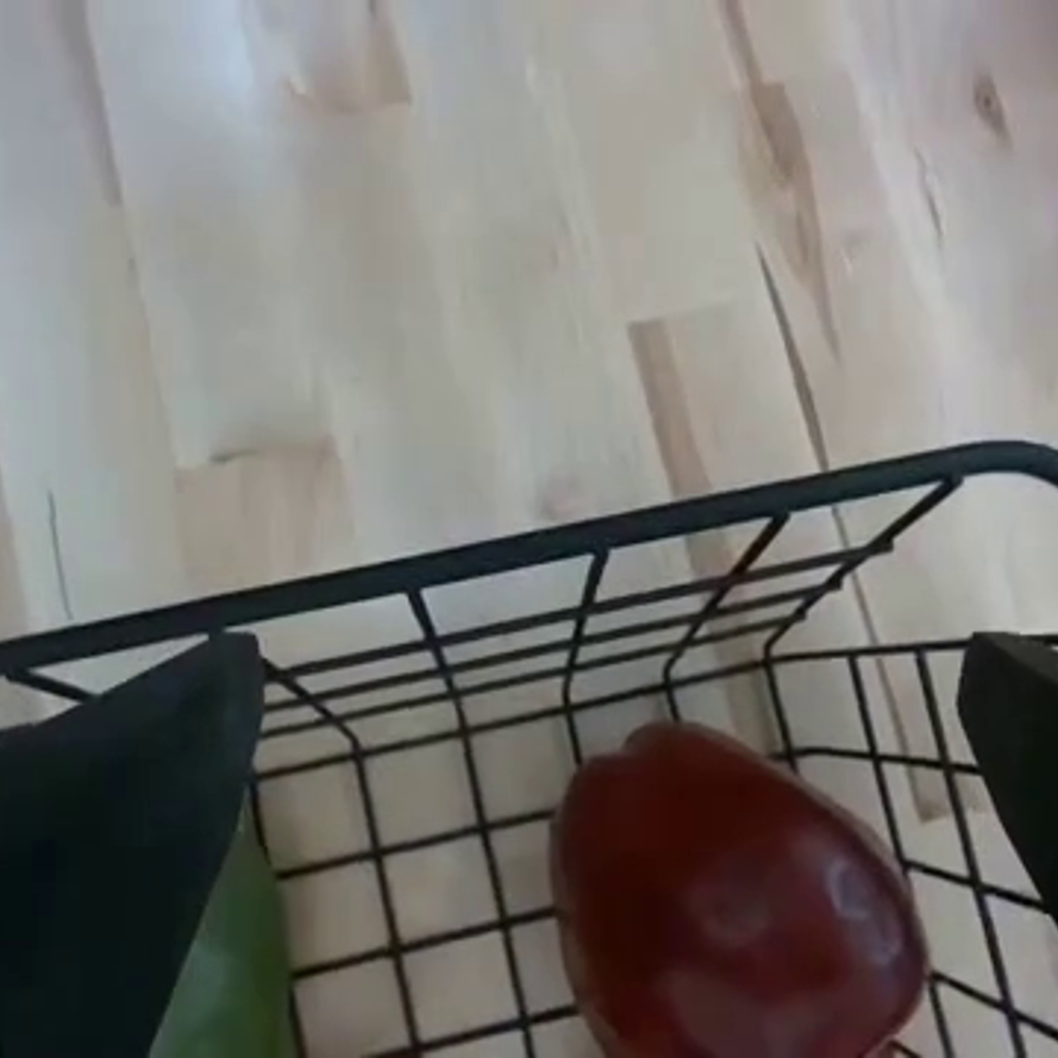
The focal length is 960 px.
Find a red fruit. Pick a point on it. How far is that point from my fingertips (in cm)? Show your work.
Where the fingertips would meet: pixel (637, 684), depth ≈ 10.9 cm
Red fruit: pixel (742, 930), depth ≈ 17.8 cm
Ahead = object depth - fingertip depth = 17.8 - 10.9 = 6.9 cm
Right of the fingertips ≈ 2.6 cm
Down from the fingertips ≈ 5.8 cm
Straight-line distance = sqrt(ahead^2 + right^2 + down^2) = sqrt(6.9^2 + 2.6^2 + 5.8^2) = 9.4 cm
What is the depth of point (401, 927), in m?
0.247
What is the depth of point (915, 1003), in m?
0.182
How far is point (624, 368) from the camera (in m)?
0.273
